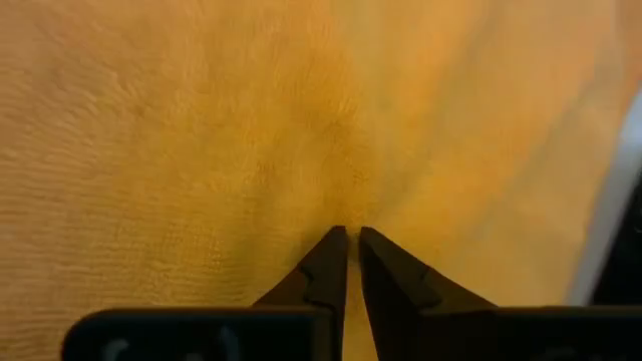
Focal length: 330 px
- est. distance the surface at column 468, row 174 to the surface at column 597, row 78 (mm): 120
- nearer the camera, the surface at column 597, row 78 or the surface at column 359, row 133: surface at column 359, row 133
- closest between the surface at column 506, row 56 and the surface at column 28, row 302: surface at column 28, row 302
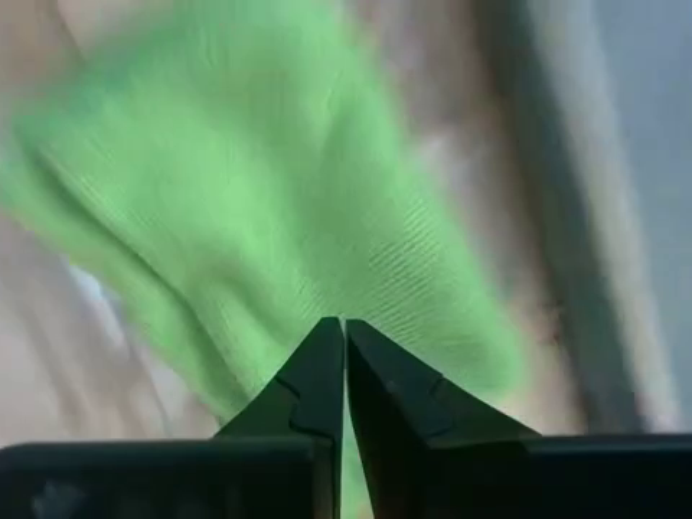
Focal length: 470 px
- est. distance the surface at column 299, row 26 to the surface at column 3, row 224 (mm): 122
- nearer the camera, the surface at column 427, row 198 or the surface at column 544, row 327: surface at column 427, row 198
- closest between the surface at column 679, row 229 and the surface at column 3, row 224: surface at column 3, row 224
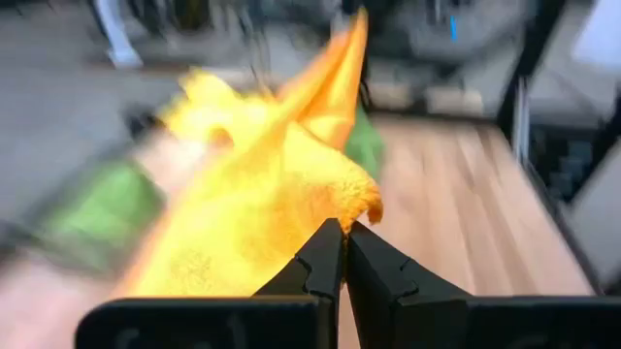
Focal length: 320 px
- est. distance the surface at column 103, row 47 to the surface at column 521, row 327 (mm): 4299
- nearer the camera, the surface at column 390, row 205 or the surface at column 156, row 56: surface at column 390, row 205
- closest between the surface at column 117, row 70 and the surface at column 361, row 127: surface at column 361, row 127
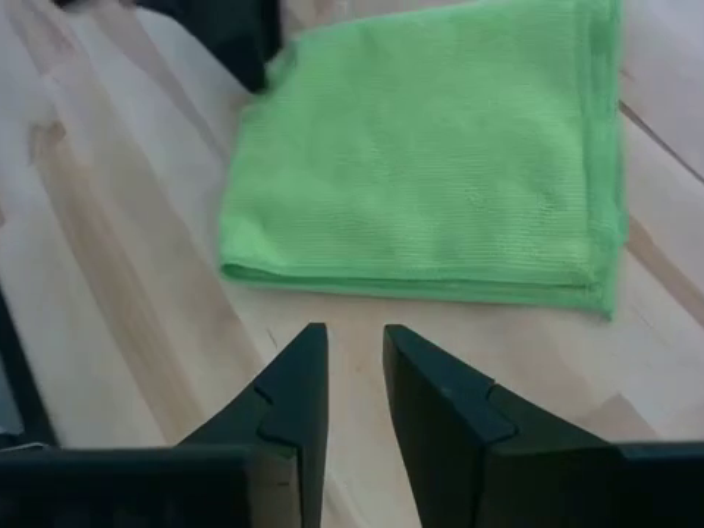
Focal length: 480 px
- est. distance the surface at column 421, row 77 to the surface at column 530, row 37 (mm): 60
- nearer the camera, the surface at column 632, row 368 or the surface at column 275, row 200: surface at column 632, row 368
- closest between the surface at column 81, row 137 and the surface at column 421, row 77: surface at column 421, row 77
